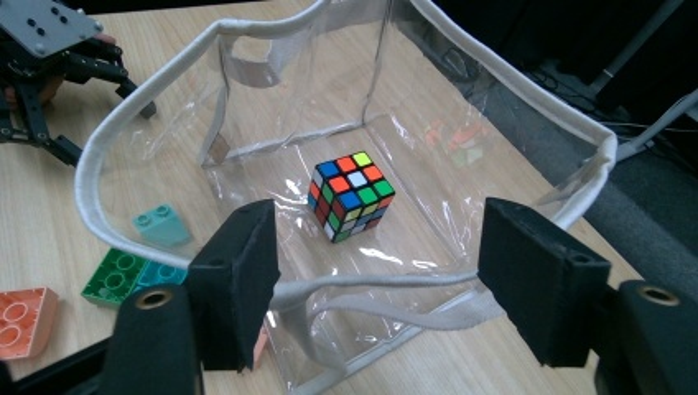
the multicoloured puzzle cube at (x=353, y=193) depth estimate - 12 in
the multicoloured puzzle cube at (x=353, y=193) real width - 3 in
